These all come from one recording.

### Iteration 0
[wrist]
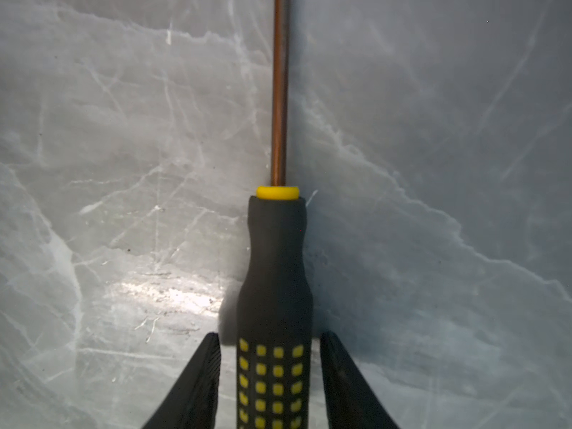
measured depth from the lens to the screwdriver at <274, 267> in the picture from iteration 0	7.4 centimeters

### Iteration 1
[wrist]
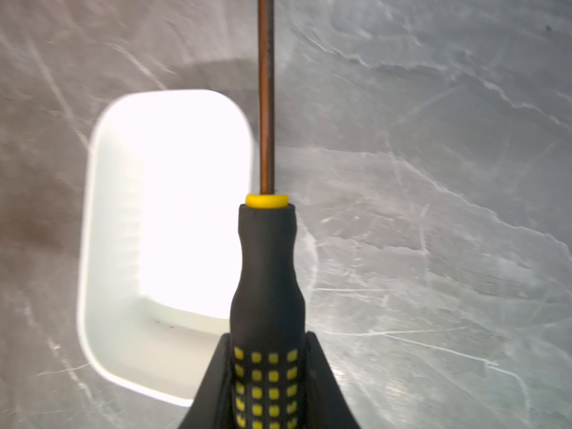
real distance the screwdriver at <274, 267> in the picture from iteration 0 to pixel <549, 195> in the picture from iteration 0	9.2 centimeters
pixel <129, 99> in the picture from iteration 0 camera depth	8.3 centimeters
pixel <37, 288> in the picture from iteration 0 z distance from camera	10.3 centimeters
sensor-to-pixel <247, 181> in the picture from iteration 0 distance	8.7 centimeters
